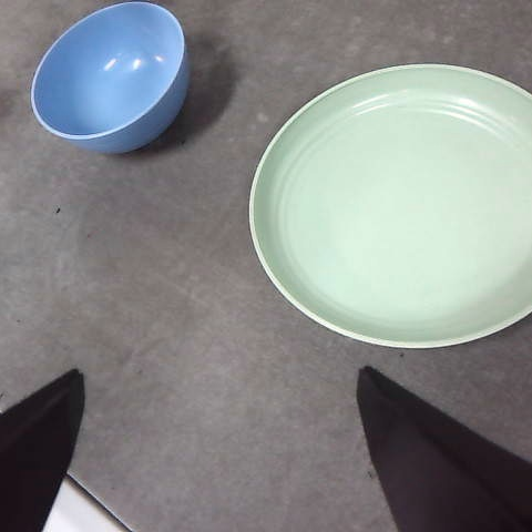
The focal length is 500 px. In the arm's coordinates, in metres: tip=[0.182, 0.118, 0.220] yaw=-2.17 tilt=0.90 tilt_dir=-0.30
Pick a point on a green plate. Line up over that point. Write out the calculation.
Green plate: pixel (411, 200)
Spot straight below the gripper: (334, 465)
Offset right in the picture ≈ 0.068 m
Offset up in the picture ≈ 0.163 m
Picture right, in the arm's axes = (cos(yaw), sin(yaw)) = (cos(-2.17), sin(-2.17)) = (-0.564, -0.826)
Picture up, in the arm's axes = (-sin(yaw), cos(yaw)) = (0.826, -0.564)
Move = offset right × picture right + offset up × picture up = 0.068 × (-0.564, -0.826) + 0.163 × (0.826, -0.564) = (0.096, -0.148) m
New position = tip + move = (0.182, 0.118) + (0.096, -0.148) = (0.278, -0.030) m
Length of the move = √(0.096² + (-0.148)²) = 0.176 m
Already lined up (within 0.02 m)? 0.176 ≥ 0.02, so no
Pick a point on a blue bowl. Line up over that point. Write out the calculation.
Blue bowl: pixel (113, 75)
Spot straight below the gripper: (334, 465)
Offset right in the picture ≈ -0.162 m
Offset up in the picture ≈ 0.328 m
Picture right, in the arm's axes = (cos(yaw), sin(yaw)) = (cos(-2.17), sin(-2.17)) = (-0.564, -0.826)
Picture up, in the arm's axes = (-sin(yaw), cos(yaw)) = (0.826, -0.564)
Move = offset right × picture right + offset up × picture up = -0.162 × (-0.564, -0.826) + 0.328 × (0.826, -0.564) = (0.362, -0.051) m
New position = tip + move = (0.182, 0.118) + (0.362, -0.051) = (0.544, 0.067) m
Length of the move = √(0.362² + (-0.051)²) = 0.366 m
Already lined up (within 0.02 m)? 0.366 ≥ 0.02, so no
